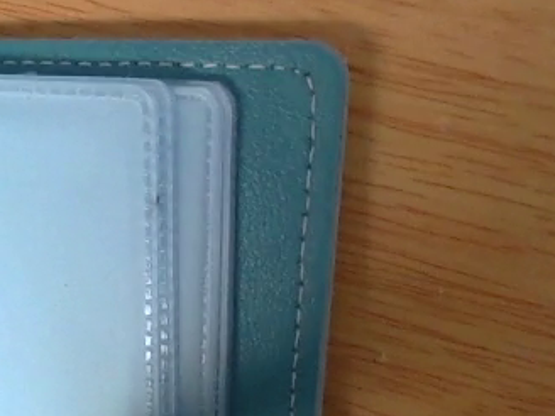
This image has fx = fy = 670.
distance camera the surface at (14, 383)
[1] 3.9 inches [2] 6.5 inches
1
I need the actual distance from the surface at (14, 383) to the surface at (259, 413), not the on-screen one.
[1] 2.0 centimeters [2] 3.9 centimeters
2
